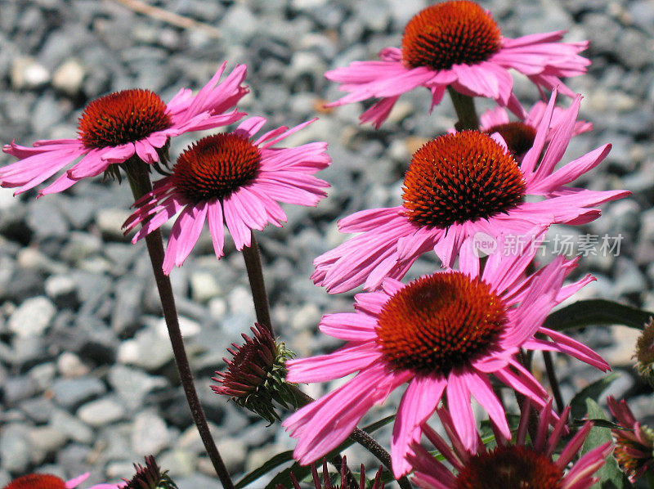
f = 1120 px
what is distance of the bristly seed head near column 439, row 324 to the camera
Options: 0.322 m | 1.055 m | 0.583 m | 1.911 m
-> 0.322 m
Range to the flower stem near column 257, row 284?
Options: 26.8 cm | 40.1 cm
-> 40.1 cm
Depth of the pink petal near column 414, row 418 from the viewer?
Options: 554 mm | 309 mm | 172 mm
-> 309 mm
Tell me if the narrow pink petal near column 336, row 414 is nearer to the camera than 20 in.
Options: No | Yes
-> Yes
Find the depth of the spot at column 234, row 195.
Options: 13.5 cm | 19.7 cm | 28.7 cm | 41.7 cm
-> 41.7 cm
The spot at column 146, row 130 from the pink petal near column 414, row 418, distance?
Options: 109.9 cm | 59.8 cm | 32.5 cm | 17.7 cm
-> 17.7 cm
